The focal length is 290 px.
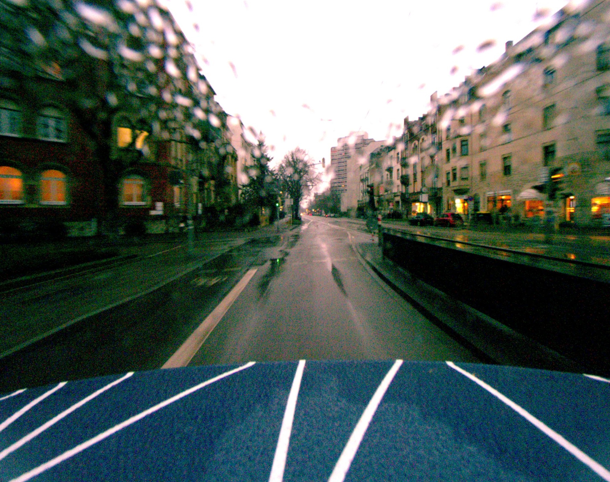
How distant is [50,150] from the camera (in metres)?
17.4

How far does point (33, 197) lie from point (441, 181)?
46.1m

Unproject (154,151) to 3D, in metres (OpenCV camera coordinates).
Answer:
(-11.02, -6.62, 20.48)

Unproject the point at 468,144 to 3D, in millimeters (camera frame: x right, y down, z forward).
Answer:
(20823, -12355, 35601)

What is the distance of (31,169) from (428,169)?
48753mm

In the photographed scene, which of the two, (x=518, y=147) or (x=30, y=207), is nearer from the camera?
(x=30, y=207)

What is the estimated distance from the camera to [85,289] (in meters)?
6.75

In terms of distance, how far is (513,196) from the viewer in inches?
1148

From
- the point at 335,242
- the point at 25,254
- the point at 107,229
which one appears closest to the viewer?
the point at 25,254

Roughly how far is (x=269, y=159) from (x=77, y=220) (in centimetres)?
2459

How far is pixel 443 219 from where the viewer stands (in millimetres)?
31723

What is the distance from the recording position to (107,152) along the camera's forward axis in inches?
638

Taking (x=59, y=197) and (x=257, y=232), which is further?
(x=257, y=232)

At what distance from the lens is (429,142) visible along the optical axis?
46.4 metres

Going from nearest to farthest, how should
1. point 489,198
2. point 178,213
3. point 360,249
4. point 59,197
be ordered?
point 360,249 → point 59,197 → point 178,213 → point 489,198

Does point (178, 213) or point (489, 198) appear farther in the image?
point (489, 198)

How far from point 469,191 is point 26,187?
140ft

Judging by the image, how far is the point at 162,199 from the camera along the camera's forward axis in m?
21.1

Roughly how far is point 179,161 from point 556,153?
1255 inches

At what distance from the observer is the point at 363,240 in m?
16.4

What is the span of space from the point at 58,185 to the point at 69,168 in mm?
1325

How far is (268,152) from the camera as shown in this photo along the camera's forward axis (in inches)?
1541

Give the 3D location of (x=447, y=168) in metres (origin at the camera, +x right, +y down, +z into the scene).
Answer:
(20.92, -10.68, 41.26)
